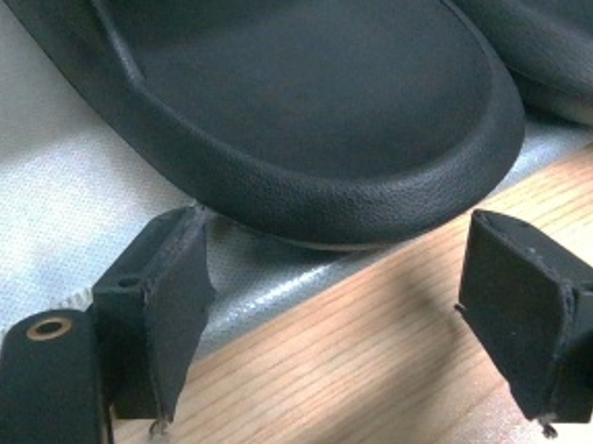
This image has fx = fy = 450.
[INFO] pixel 44,217 distance to camera: 126 mm
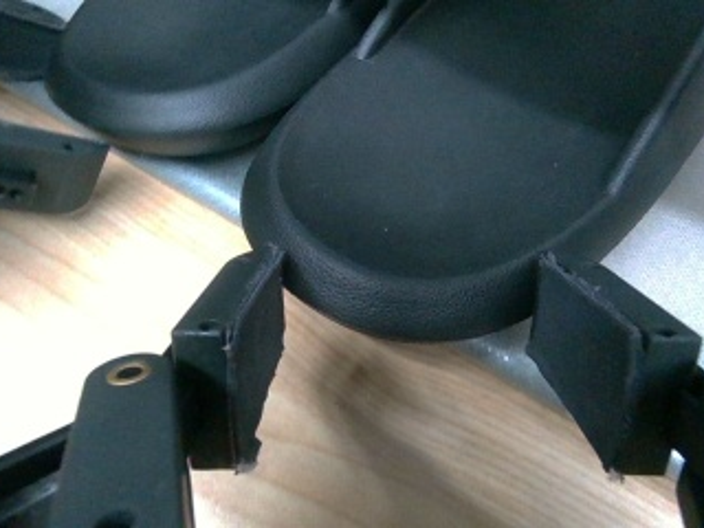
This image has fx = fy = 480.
[INFO] pixel 546,447 distance to camera: 116 mm
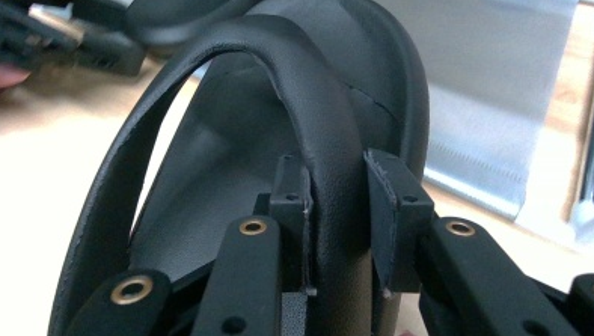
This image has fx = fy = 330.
[INFO] pixel 492,177 distance to camera: 184 mm
